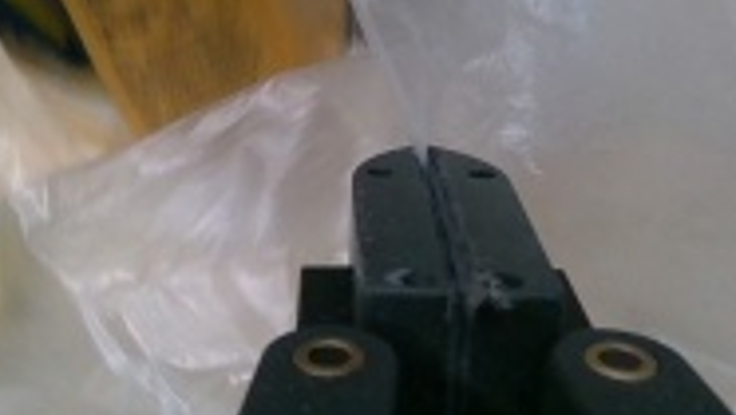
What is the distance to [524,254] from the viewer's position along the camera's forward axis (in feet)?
0.275

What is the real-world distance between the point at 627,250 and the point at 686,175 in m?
0.015

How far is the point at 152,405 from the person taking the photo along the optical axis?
12.5 centimetres

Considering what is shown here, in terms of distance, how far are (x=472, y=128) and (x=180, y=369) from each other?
0.203ft

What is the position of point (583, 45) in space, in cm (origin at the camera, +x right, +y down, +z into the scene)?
(3.7, -2.8, 14.8)

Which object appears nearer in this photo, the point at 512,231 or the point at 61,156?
the point at 512,231

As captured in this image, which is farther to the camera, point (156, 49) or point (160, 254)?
point (160, 254)

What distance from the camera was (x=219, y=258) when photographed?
0.453ft

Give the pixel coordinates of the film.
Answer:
[389, 77]

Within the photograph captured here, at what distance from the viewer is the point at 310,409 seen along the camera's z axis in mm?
67

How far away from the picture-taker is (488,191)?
0.315ft

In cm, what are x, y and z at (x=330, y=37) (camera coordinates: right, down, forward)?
(-0.6, -2.7, 13.7)

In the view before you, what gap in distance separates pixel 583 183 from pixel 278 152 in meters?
0.050

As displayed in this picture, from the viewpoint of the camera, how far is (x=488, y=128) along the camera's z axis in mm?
146

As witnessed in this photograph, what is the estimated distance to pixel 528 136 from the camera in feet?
0.473

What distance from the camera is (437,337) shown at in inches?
3.08

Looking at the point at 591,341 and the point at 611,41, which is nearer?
the point at 591,341

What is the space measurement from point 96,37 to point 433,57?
62mm
